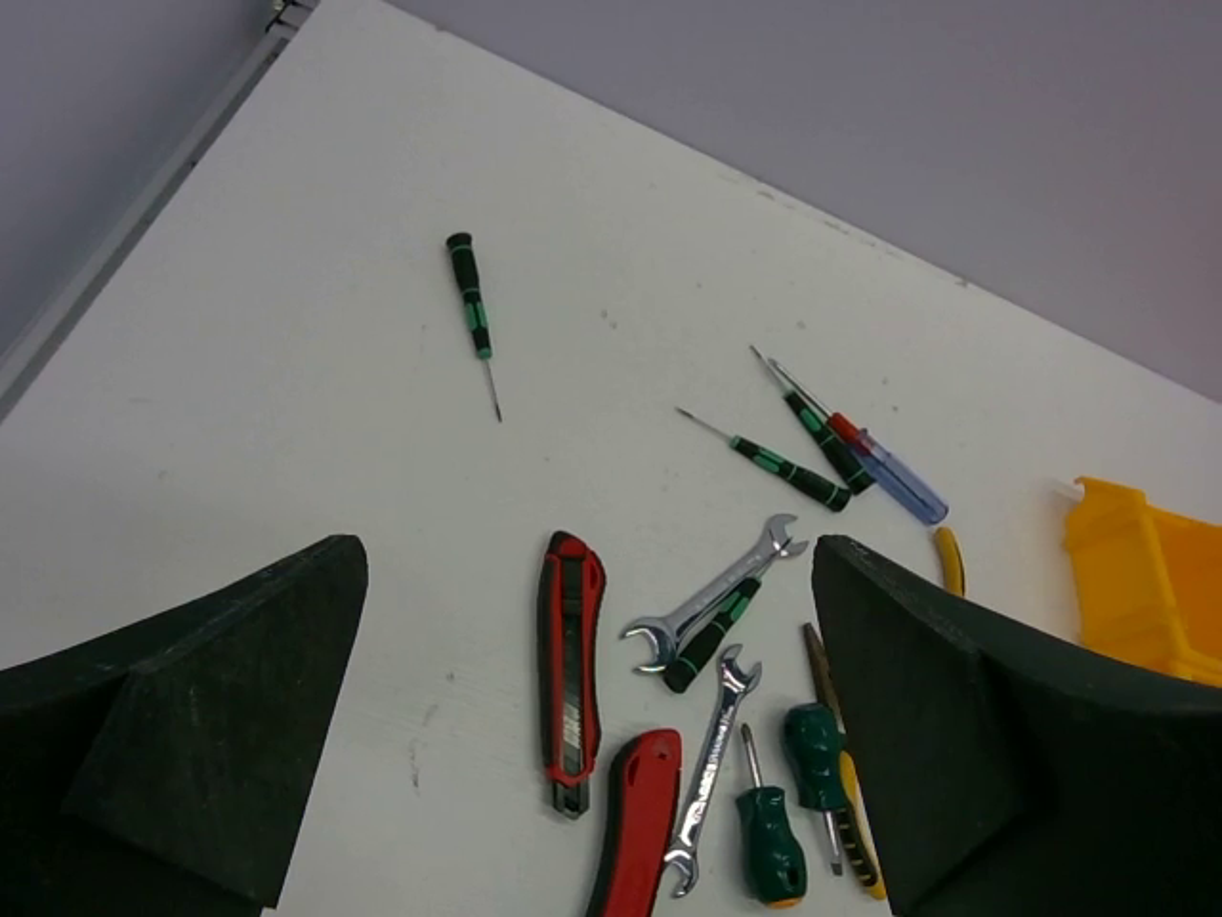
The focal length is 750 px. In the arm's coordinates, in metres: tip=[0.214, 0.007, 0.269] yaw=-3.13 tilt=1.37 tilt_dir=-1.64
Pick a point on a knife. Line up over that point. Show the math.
Knife: at (568, 669)
Spot straight below the gripper: (416, 737)
Offset right in the picture: about 0.077 m
Offset up in the picture: about 0.037 m
Picture right, in the arm's axes = (cos(yaw), sin(yaw)) = (cos(-3.13), sin(-3.13)) = (-1.000, -0.012)
Picture up, in the arm's axes = (-sin(yaw), cos(yaw)) = (0.012, -1.000)
Move = offset right * picture right + offset up * picture up = 0.077 * (-1.000, -0.012) + 0.037 * (0.012, -1.000) = (-0.077, -0.038) m
New position = tip + move = (0.214, 0.007) + (-0.077, -0.038) = (0.137, -0.031) m
Distance to move = sqrt((-0.077)^2 + (-0.038)^2) = 0.086 m
Lined up before the move (within 0.02 m)? 0.086 >= 0.02, so no
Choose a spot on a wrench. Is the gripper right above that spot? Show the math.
Wrench: at (711, 595)
Spot straight below the gripper: (416, 737)
Offset right in the picture: about 0.176 m
Offset up in the picture: about 0.095 m
Picture right, in the arm's axes = (cos(yaw), sin(yaw)) = (cos(-3.13), sin(-3.13)) = (-1.000, -0.012)
Picture up, in the arm's axes = (-sin(yaw), cos(yaw)) = (0.012, -1.000)
Move = offset right * picture right + offset up * picture up = 0.176 * (-1.000, -0.012) + 0.095 * (0.012, -1.000) = (-0.175, -0.097) m
New position = tip + move = (0.214, 0.007) + (-0.175, -0.097) = (0.039, -0.090) m
Distance to move = sqrt((-0.175)^2 + (-0.097)^2) = 0.200 m
Lined up (within 0.02 m)? 0.200 >= 0.02, so no
